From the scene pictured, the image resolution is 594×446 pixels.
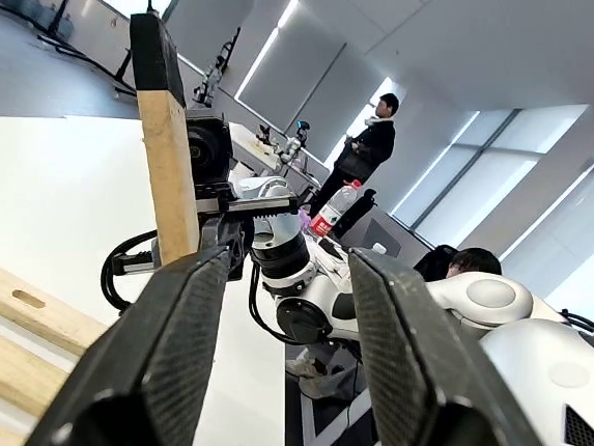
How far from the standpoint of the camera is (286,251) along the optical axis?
34.5 cm

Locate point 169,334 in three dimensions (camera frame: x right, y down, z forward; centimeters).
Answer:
(-2.4, 2.1, 5.9)

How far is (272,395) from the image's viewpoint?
424mm

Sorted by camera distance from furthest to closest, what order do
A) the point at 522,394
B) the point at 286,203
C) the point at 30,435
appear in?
the point at 286,203
the point at 522,394
the point at 30,435

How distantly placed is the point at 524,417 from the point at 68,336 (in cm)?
37.0

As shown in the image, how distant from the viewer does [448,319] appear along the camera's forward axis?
64mm

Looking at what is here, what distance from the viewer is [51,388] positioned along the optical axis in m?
0.252

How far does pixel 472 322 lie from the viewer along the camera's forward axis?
27.5 cm

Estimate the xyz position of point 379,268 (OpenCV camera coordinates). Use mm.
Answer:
(20, 11, 75)

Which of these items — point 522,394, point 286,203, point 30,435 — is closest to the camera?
point 30,435

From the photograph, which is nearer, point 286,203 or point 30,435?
point 30,435

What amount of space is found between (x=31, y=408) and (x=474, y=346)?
1.082ft

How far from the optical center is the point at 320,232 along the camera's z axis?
126.1cm

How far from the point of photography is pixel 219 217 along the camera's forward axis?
224 millimetres

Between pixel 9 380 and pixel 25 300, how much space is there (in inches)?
4.06

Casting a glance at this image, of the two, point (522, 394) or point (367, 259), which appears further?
point (522, 394)

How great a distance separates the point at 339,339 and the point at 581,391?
23.6 cm

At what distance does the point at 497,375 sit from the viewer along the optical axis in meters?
0.062

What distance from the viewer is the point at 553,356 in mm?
195

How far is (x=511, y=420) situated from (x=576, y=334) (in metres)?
0.215

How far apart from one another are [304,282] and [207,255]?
291 millimetres

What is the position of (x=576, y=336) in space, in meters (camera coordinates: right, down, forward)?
(0.187, 0.076, 0.207)

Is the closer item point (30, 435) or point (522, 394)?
point (30, 435)
